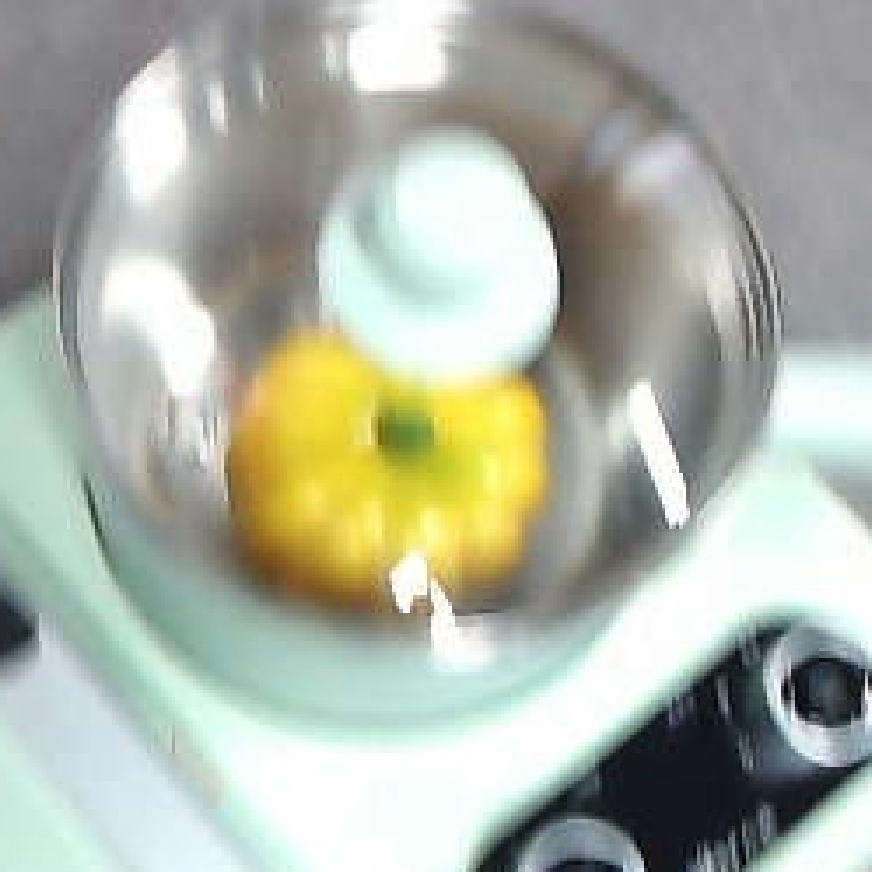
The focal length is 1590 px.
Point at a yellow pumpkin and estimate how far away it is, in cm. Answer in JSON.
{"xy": [386, 471], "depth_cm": 34.1}
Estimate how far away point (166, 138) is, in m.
0.342
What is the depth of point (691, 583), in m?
0.427
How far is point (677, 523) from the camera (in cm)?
34.0
